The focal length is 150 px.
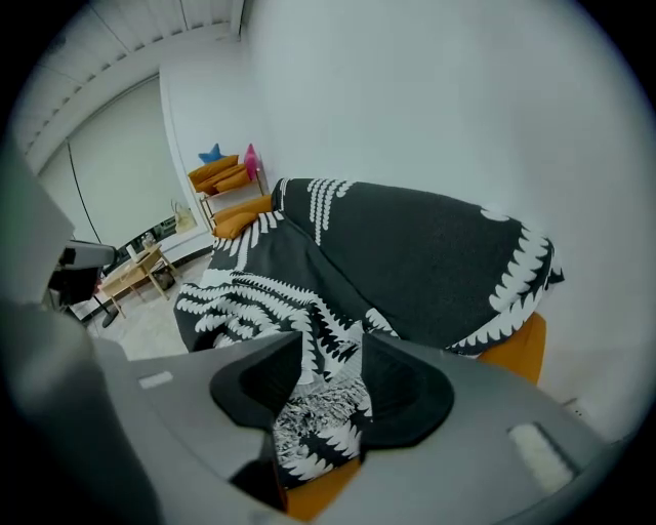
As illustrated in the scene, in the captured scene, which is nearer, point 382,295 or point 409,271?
point 409,271

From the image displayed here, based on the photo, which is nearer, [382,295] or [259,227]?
[382,295]

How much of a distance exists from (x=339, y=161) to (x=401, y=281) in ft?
1.462

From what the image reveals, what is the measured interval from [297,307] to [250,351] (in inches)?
12.71

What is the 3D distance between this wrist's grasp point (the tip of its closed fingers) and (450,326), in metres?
0.238

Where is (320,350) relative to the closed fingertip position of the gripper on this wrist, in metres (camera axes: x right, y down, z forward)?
(-0.013, 0.106, 0.147)

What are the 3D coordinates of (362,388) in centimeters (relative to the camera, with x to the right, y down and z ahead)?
(4.7, 19.5, 19.6)

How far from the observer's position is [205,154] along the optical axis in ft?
3.688

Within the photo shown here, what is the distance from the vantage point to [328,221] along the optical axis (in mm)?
529

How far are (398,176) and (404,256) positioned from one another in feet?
0.634

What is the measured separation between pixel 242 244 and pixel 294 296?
620 millimetres

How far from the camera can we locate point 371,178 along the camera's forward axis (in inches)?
15.69

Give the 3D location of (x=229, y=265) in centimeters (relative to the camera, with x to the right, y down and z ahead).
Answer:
(-48.7, 2.0, 66.0)

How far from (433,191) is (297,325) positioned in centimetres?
36.7

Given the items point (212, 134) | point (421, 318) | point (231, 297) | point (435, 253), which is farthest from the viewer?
point (212, 134)

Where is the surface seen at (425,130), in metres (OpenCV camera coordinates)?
(0.181, -0.250, 0.217)

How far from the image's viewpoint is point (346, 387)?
197mm

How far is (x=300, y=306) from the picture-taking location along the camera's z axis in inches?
14.51

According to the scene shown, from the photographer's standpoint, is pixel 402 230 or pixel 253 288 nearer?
pixel 402 230

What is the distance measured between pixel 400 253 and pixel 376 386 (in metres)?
0.267

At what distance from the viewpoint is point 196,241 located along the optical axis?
5.265 ft

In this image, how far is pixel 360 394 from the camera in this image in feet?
0.619

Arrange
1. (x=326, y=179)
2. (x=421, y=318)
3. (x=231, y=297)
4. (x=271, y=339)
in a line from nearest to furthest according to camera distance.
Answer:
(x=271, y=339), (x=421, y=318), (x=231, y=297), (x=326, y=179)

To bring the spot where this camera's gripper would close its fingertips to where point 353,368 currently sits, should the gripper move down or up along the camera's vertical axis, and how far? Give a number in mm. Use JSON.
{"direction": "down", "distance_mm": 122}

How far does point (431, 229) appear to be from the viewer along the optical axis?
0.790 ft

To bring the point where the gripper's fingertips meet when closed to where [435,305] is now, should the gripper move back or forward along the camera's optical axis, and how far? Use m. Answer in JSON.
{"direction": "forward", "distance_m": 0.132}

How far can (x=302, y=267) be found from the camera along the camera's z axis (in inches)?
22.52
